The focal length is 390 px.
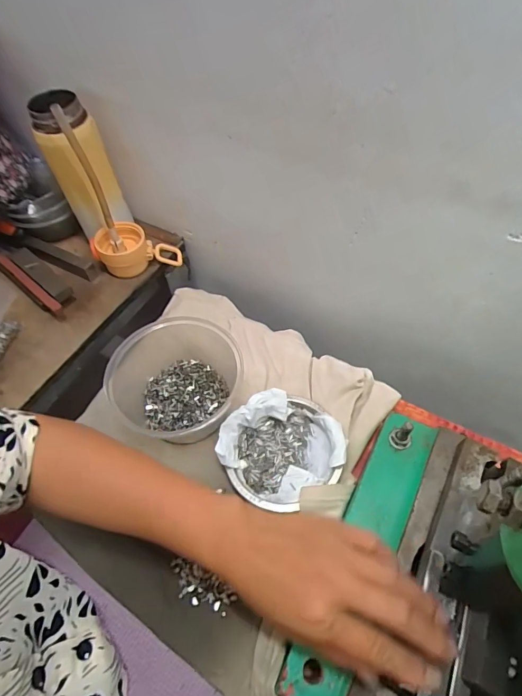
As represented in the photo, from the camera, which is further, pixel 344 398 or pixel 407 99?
pixel 344 398

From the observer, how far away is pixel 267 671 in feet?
0.99

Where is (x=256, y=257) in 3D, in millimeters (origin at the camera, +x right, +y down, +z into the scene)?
(-6, -122, 527)

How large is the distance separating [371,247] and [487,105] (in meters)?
0.17

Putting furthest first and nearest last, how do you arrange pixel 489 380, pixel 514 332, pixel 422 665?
pixel 489 380, pixel 514 332, pixel 422 665

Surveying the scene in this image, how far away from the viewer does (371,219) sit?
402mm

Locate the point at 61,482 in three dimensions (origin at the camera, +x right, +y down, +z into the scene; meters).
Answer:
(-0.151, 0.102, 0.297)

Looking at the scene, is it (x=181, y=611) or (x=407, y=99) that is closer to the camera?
(x=407, y=99)

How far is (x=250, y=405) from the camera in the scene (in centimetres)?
43.4

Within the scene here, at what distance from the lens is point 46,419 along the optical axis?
322 millimetres

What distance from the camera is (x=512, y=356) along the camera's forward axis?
1.430 ft

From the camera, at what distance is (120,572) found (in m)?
0.37

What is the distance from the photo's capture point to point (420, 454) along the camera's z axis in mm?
378

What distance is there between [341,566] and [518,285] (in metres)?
0.31

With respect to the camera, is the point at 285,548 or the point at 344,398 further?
the point at 344,398

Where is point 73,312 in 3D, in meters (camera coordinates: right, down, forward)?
(-0.244, -0.046, 0.509)

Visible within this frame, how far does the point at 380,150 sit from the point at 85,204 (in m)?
0.36

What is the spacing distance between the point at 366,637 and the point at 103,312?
447 mm

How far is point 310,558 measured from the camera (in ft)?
0.81

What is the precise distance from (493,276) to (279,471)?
0.29 meters

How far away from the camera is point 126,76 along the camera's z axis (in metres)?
0.40

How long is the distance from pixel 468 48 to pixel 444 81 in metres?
0.02

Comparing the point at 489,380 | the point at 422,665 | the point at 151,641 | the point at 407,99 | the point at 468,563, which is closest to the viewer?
the point at 422,665
